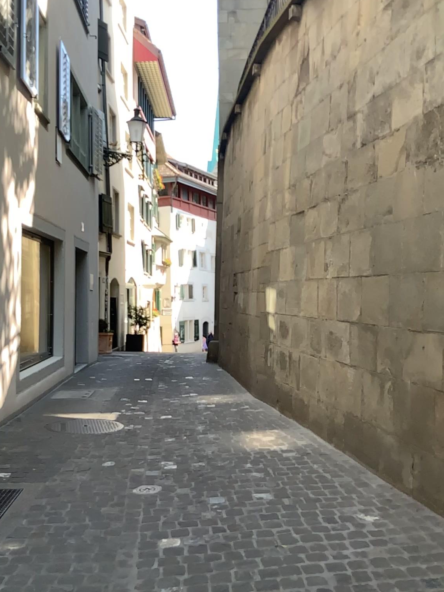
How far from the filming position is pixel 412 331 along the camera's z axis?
12.7 ft

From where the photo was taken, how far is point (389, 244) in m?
4.22

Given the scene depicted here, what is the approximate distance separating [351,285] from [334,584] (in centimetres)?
256

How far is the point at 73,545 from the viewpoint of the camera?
3.23 m

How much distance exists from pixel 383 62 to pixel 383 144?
1.97ft

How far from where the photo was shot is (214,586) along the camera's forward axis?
2.76 metres

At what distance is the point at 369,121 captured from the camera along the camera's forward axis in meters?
4.62

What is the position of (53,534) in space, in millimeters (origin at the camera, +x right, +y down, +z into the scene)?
(-905, 1274, 3379)

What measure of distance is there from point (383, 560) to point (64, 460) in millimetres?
2638

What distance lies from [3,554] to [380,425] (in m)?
2.50

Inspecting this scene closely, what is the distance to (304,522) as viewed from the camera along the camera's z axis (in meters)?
3.44

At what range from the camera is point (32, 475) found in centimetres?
439

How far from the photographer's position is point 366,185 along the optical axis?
465 cm

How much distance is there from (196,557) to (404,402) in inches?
66.1

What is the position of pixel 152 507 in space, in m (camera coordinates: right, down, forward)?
(-0.41, 1.25, 3.74)

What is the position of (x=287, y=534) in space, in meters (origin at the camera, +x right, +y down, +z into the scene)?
(0.34, 1.23, 3.29)

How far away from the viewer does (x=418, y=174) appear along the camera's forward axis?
386cm
